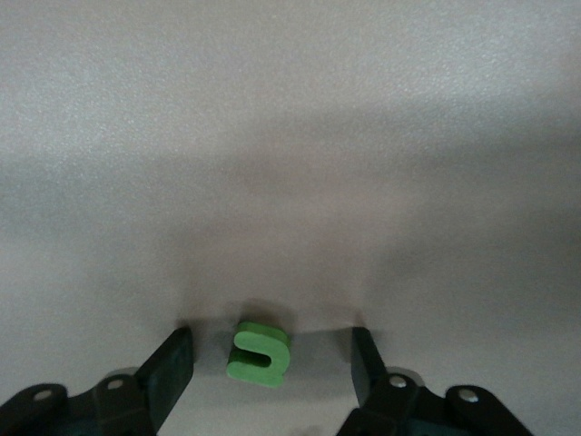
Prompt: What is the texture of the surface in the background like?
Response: It looks finely speckled, with a soft sheen.

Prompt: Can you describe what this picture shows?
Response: A green piece shaped like a letter S or a number 5 lies on a plain greyish surface between two black gripper fingers.

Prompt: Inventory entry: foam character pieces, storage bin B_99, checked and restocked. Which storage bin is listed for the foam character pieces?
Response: Bin B_99

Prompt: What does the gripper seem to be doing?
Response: It seems to be getting ready to pick up the small green piece.

Prompt: Between the surface at (284, 420) and the surface at (309, 174), what's closest to the camera?
Response: the surface at (309, 174)

Prompt: Depth reading at the small green letter seen at (259, 353) (mm)?
Response: ~151 mm

Prompt: Next: the surface at (240, 24) or the surface at (330, 327), which is closer to the camera?
Response: the surface at (240, 24)

Prompt: Could you work out the distance between the small green letter seen at (259, 353) and the surface at (240, 24) (mm)?
Response: ~129 mm

